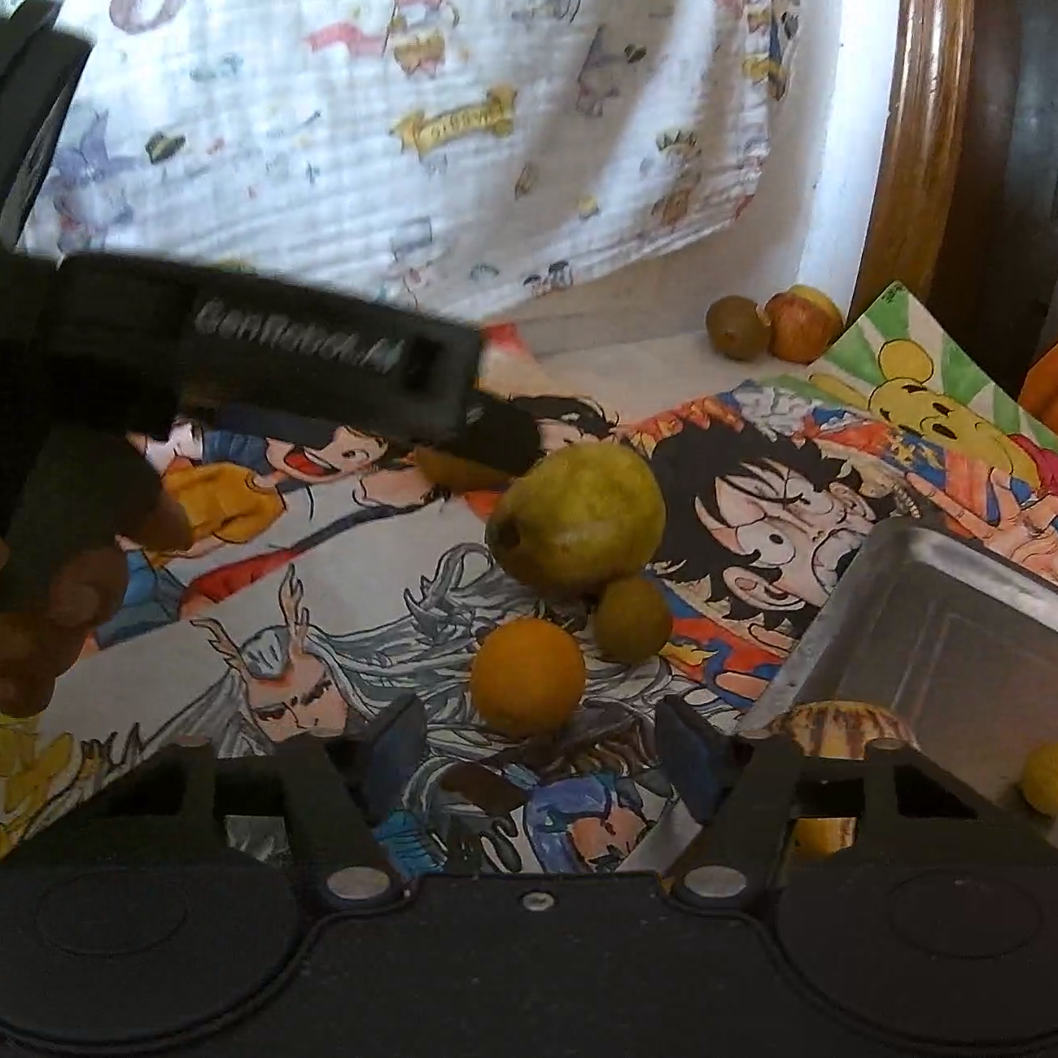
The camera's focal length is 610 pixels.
The physical width of the small orange at (x=529, y=670) comes out to 1.3 in.
Given the small orange at (x=529, y=670) and the metal tray, the farther one from the lens is the metal tray.
